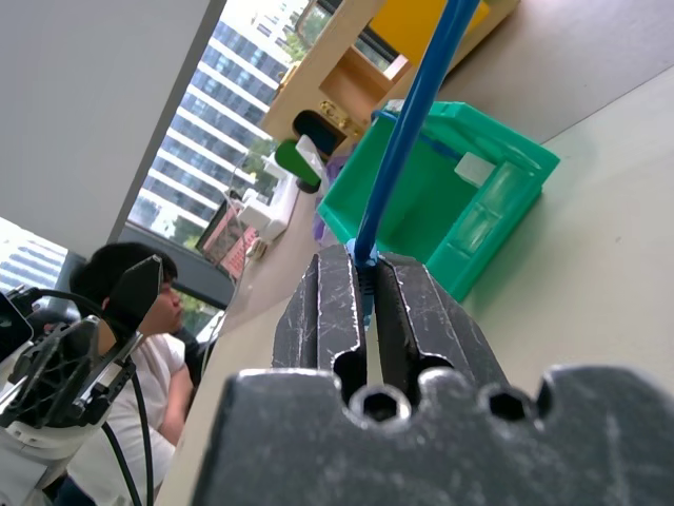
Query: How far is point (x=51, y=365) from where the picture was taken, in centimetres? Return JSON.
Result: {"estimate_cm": 25.0}
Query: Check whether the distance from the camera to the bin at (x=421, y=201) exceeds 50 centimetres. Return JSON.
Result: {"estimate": false}
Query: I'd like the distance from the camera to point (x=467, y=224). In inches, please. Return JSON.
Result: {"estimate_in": 9.8}
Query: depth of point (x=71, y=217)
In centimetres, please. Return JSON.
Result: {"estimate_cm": 112.3}
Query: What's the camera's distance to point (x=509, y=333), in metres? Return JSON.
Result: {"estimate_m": 0.234}
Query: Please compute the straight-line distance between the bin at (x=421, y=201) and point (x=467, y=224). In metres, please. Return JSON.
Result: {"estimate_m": 0.119}
